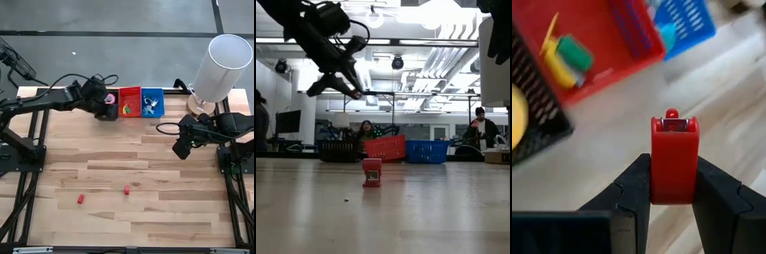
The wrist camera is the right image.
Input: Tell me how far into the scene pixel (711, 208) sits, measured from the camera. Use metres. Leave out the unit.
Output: 0.073
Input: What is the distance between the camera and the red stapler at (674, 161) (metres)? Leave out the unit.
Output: 0.085
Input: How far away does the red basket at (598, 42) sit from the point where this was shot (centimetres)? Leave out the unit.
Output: 25.5
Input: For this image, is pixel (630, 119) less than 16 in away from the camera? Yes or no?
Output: Yes
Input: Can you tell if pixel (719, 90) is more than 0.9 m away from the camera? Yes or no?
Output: No
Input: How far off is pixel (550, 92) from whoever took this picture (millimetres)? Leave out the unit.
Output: 182
